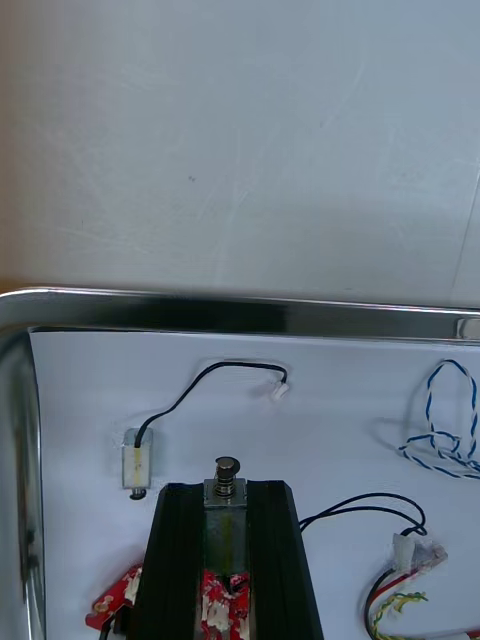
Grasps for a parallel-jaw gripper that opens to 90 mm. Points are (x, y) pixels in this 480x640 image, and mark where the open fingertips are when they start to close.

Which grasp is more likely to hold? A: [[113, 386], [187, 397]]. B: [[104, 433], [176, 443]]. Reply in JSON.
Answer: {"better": "B", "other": "misses"}

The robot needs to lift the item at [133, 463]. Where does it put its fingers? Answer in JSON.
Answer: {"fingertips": [[94, 438], [182, 448]]}

